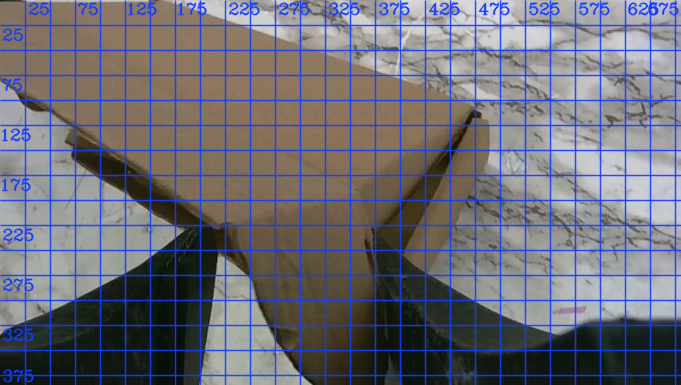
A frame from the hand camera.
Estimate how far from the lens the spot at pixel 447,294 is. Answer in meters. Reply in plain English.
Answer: It's about 0.094 m away.
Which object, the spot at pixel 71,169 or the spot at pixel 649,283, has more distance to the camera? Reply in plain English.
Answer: The spot at pixel 71,169 is deeper.
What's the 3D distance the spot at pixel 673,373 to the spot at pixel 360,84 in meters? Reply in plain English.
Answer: 0.166 m
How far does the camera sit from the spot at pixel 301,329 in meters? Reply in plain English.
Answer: Maybe 0.102 m.
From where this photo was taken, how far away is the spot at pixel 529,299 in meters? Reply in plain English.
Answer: 0.208 m.
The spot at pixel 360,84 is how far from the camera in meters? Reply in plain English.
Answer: Around 0.189 m.
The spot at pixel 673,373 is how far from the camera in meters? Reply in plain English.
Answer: Maybe 0.033 m.
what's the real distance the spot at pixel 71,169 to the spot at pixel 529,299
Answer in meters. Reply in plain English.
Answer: Just about 0.275 m.
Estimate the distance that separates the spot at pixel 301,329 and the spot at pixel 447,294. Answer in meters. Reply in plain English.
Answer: I get 0.031 m.
